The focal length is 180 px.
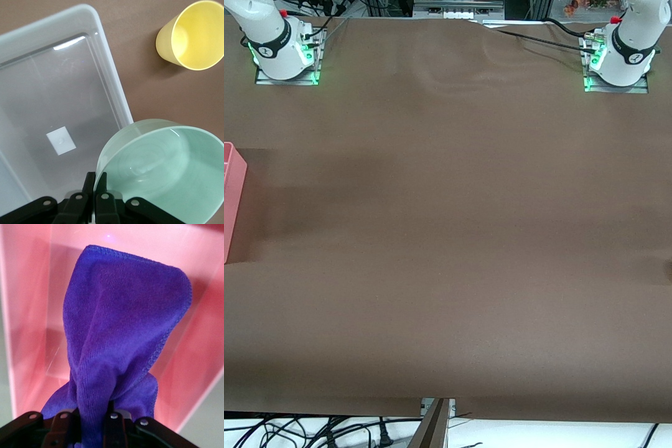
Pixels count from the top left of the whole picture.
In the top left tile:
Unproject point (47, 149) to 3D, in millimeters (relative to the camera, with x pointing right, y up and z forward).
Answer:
(-114, -67, 316)

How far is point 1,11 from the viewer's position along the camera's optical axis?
0.827ft

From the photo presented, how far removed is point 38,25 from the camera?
17.5 cm

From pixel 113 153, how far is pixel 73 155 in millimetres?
215

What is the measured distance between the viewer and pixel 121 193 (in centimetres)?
19.6

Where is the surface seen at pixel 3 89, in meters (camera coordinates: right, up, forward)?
(-0.170, 0.036, 0.279)

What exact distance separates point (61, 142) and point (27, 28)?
0.198 meters

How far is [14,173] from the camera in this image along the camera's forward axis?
12.59 inches

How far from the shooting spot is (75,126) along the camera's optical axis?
0.311 metres

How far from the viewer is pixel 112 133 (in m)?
0.322

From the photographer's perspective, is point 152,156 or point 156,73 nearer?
point 152,156

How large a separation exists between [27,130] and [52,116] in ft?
0.164

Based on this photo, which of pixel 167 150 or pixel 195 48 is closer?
pixel 167 150

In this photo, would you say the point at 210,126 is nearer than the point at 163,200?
No

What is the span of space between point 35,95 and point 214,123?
0.327 m

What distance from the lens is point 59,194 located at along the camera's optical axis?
0.347 metres

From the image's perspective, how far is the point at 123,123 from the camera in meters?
0.314
